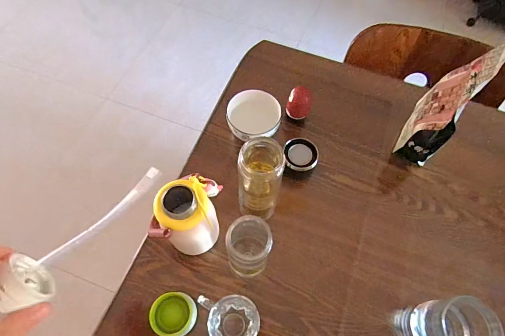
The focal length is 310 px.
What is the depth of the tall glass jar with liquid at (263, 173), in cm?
52.0
